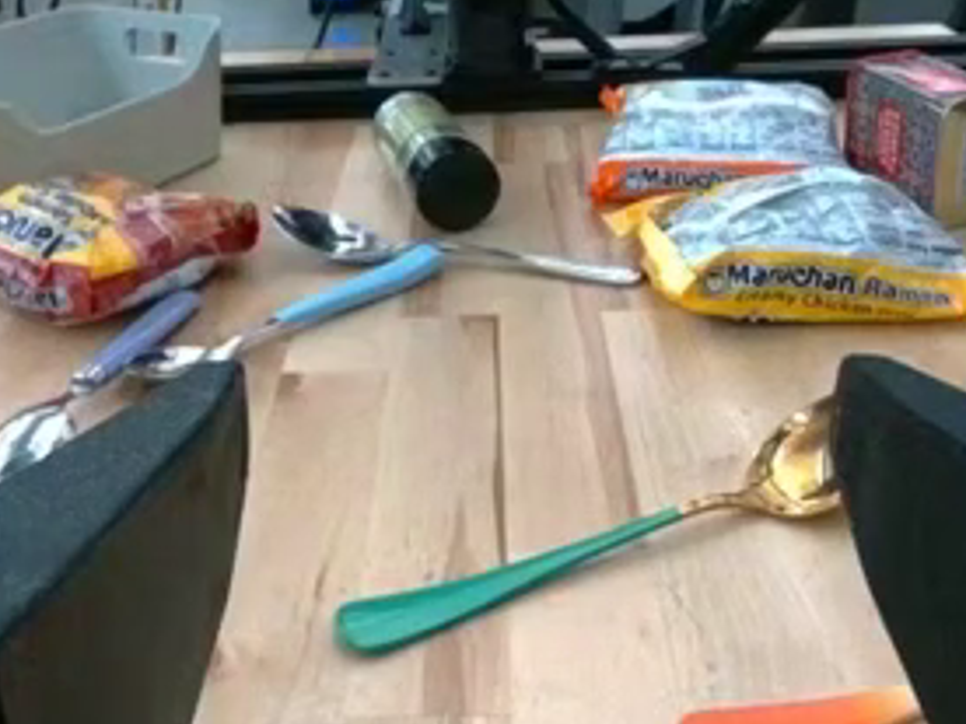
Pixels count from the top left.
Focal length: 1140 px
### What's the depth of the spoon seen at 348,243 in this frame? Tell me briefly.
The depth of the spoon seen at 348,243 is 54.3 cm.

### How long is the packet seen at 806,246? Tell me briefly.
At its longest, the packet seen at 806,246 measures roughly 13.0 cm.

